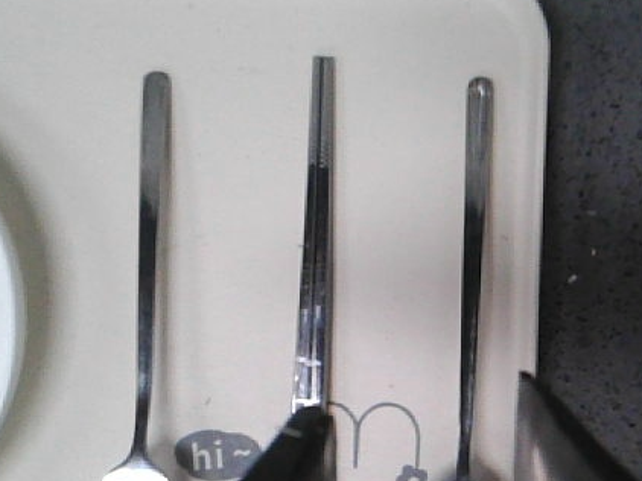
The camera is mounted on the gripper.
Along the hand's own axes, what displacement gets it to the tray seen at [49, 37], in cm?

Travel 14.0 cm left, 4.7 cm up and 19.0 cm forward.

